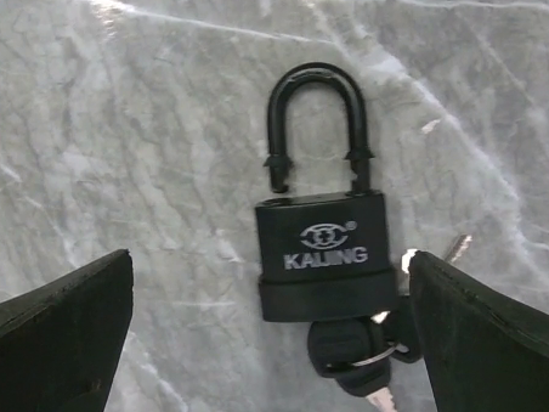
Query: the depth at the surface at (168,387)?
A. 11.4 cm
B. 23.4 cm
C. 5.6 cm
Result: B.
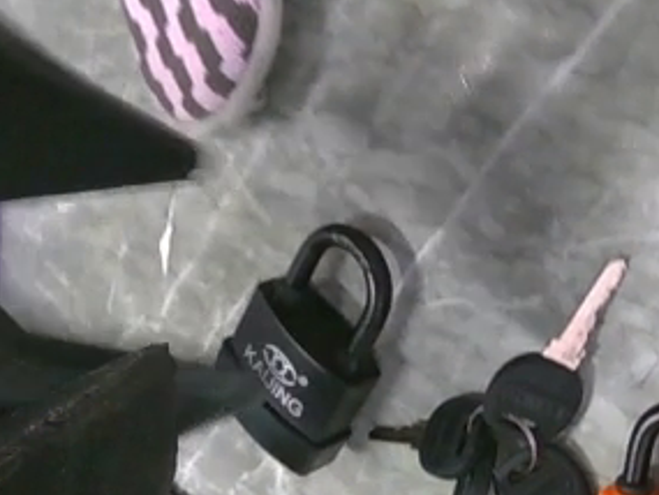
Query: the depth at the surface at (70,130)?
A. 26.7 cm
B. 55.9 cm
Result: A.
